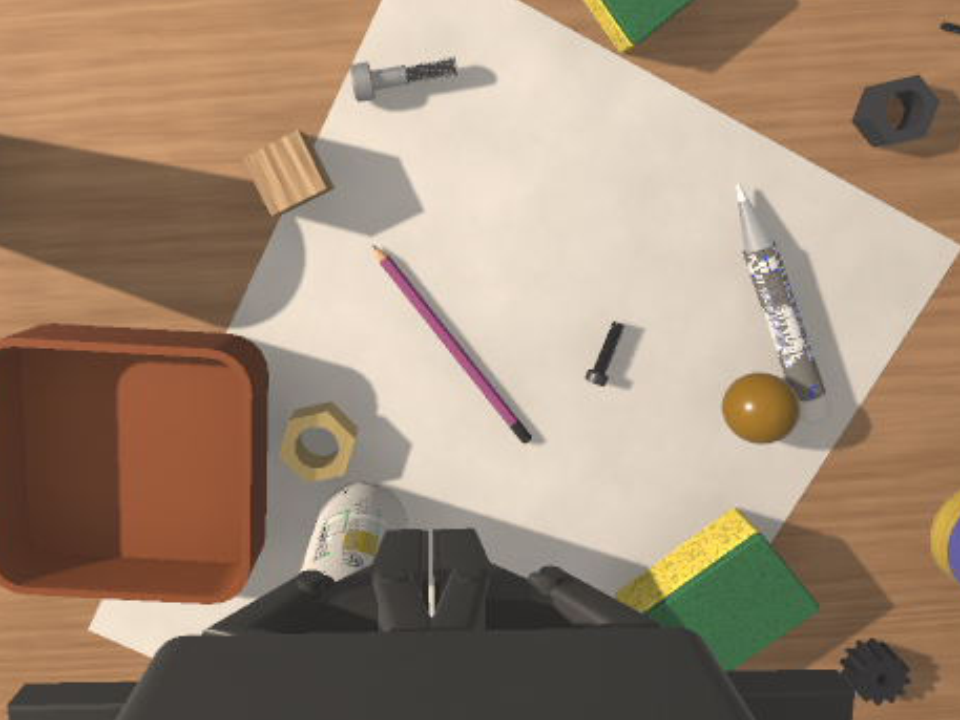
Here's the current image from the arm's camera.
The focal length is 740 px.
Input: What horizontal-and-vertical displacement aligns the gripper with the bolt at (395, 76)?
Output: left by 16 millimetres / up by 141 millimetres
Input: State the distance between the gripper fingertips and the block at (288, 173).
Output: about 261 millimetres
Input: Where's the nut at (305, 456) relative to the claw, left or right?
Output: left
